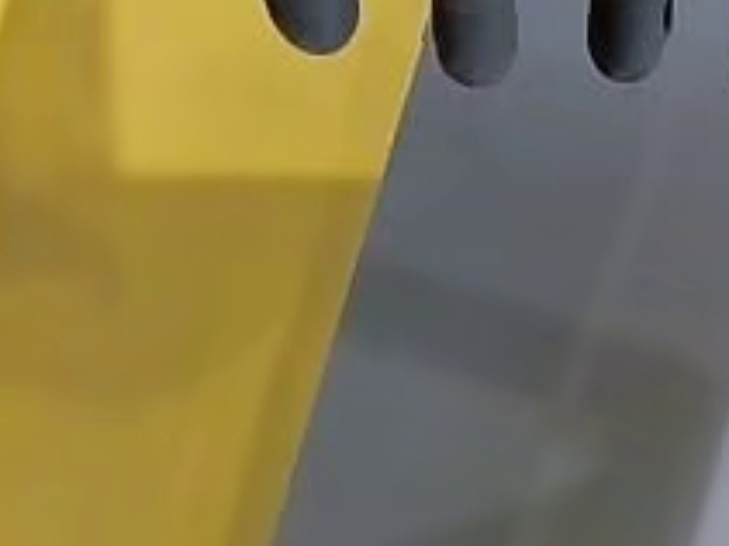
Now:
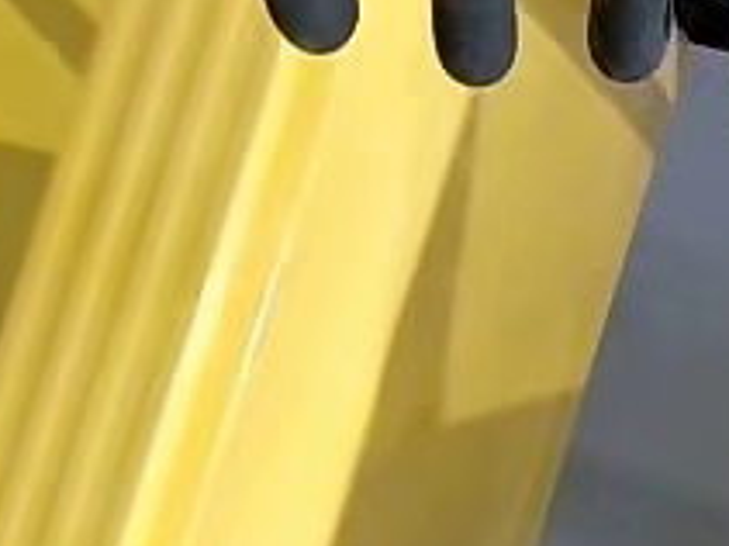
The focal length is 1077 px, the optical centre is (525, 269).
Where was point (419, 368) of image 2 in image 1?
[59, 94]
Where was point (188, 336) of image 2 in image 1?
out of view
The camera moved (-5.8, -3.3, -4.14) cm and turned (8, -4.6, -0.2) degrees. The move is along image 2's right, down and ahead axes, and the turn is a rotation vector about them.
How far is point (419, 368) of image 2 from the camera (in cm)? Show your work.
In image 1: (59, 94)
Lens distortion: small
With the camera's turn undone = (59, 94) rotated by (-8, 4.6, 0.2) degrees = (164, 248)
Parallax in x = 164 - 419 = -255 px
Pixels from centre = 164 - 525 = -361 px
Depth = (focal length * move right - pixels from centre * move ahead) / parallax = (1077 * (-5.8) - (-361) * (-4.14)) / (-255) = (-6246.6 - 1494.54) / (-255) = -7741.14 / (-255) = 30.4 cm
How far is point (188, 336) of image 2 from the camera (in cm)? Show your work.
In image 1: out of view, so can't triangulate
Estimated depth ≈ 19.9 cm
